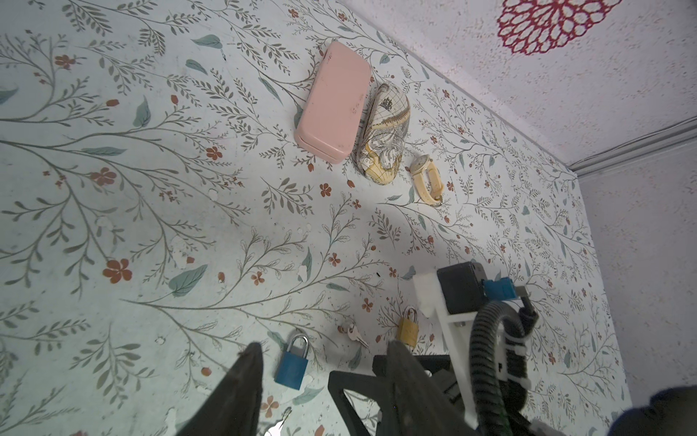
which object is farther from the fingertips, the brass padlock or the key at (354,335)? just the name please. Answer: The brass padlock
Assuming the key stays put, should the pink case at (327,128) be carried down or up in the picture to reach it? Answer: Down
